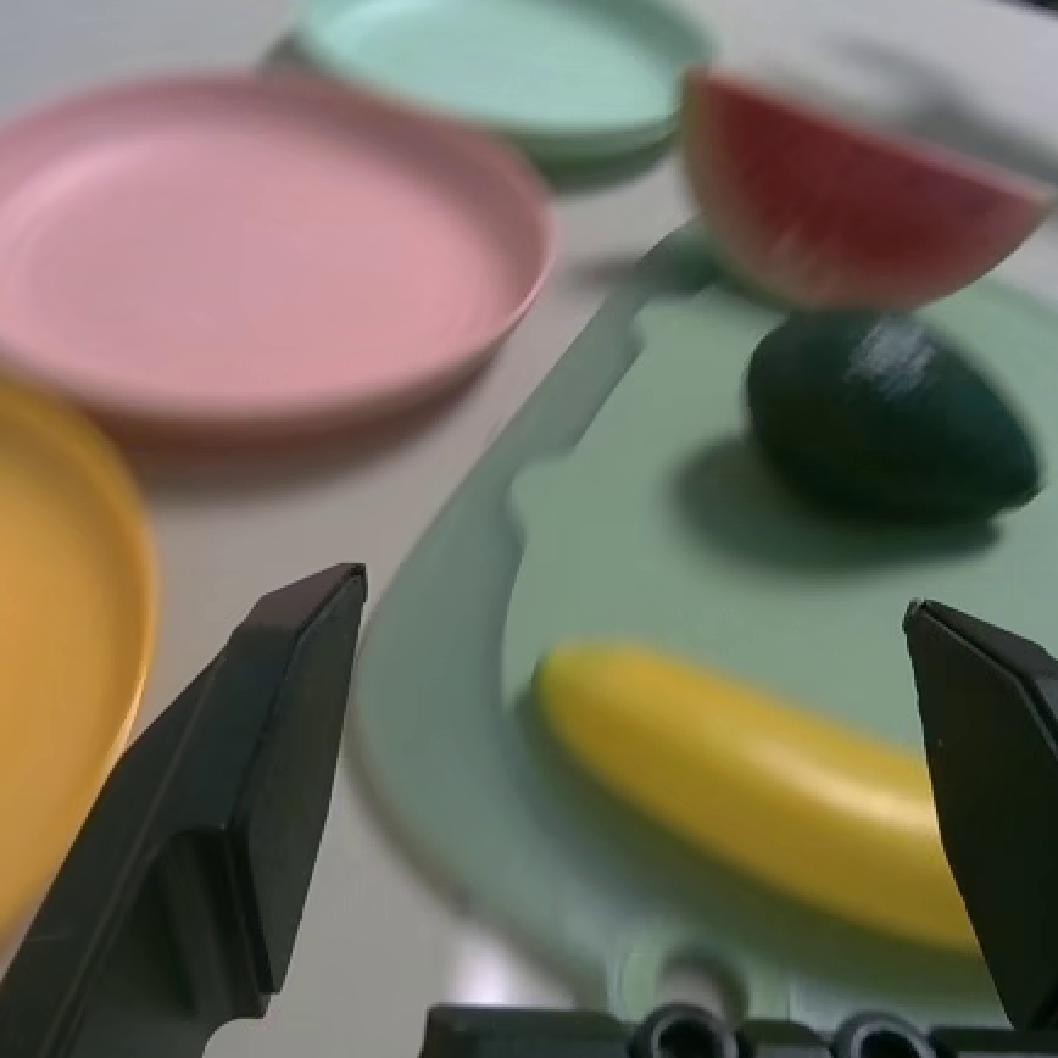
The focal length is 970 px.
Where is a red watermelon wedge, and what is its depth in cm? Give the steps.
Pixel: (839, 215)
Opposite edges: (685, 162), (988, 269)
Span in the image = sqrt((988 - 685)**2 + (269 - 162)**2) = 321 px
True span ~ 11.5 cm
Depth = focal length * true span / span in the image = 970 * 11.5 / 321 = 34.8 cm
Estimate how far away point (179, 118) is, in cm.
36.5
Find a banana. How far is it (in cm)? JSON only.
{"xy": [803, 800], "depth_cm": 18.5}
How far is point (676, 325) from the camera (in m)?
0.35
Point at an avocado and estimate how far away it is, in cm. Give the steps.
Pixel: (873, 415)
Opposite edges: (752, 415), (1015, 415)
Span in the image = 1015 - 752 = 263 px
True span ~ 7.6 cm
Depth = focal length * true span / span in the image = 970 * 7.6 / 263 = 28.0 cm
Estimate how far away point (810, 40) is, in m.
0.55
